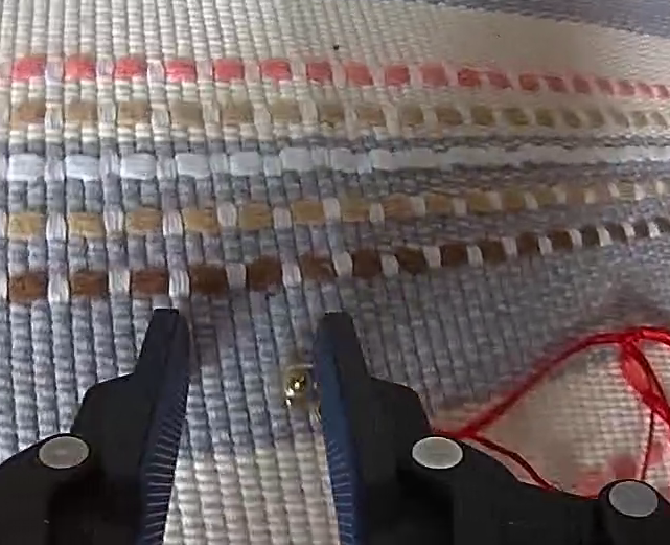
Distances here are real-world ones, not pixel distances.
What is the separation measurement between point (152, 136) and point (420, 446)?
97 millimetres

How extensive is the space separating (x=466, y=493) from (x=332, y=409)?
3.2cm

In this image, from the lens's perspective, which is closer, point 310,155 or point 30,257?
point 30,257

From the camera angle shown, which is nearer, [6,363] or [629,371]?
[6,363]

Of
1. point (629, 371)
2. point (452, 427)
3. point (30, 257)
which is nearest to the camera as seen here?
point (30, 257)

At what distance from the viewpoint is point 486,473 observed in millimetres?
81

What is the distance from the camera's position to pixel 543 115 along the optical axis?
19.6cm

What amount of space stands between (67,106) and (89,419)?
8.4cm

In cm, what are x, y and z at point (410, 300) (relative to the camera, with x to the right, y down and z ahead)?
(1.8, 0.7, 15.4)

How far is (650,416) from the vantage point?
0.554 ft

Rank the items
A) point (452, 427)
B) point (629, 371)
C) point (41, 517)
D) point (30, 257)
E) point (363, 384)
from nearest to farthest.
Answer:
point (41, 517) < point (363, 384) < point (30, 257) < point (452, 427) < point (629, 371)

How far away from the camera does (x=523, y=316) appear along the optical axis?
165 mm

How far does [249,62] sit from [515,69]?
0.092 meters

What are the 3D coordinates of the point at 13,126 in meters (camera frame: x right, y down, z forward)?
(-0.073, -0.032, 0.132)

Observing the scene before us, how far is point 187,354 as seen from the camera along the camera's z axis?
0.120 m

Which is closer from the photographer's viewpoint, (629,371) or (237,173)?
(237,173)

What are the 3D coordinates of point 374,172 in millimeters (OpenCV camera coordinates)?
(10, -25, 164)

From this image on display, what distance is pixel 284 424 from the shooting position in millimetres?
133

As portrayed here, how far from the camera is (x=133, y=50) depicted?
150 mm

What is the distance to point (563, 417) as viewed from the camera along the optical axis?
15.8 centimetres

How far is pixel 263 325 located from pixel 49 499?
0.241 ft

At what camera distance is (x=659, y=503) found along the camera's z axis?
75 mm
